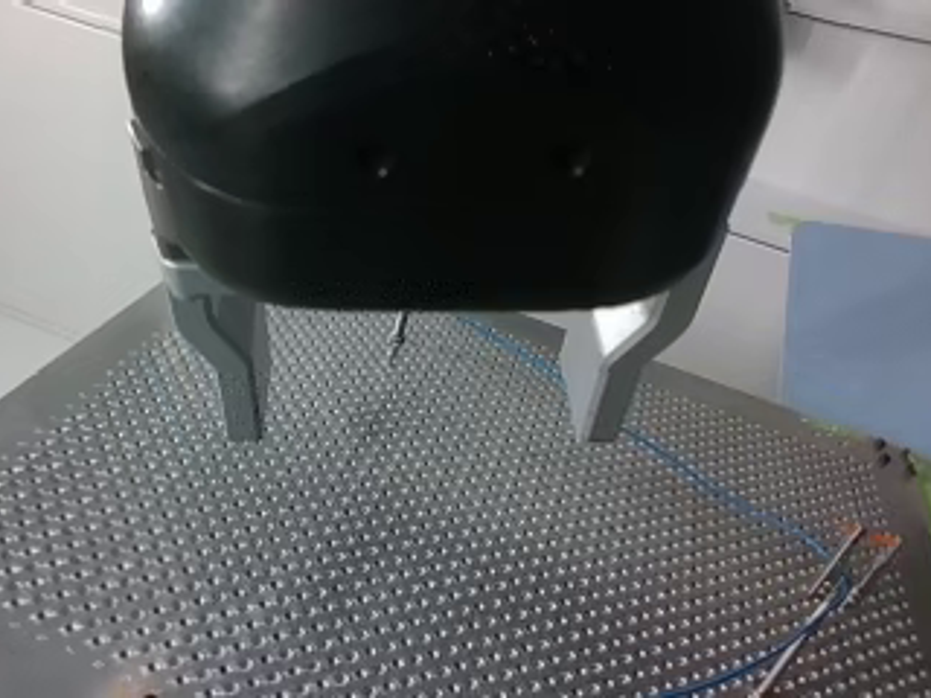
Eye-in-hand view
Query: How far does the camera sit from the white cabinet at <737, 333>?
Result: 1.478m.
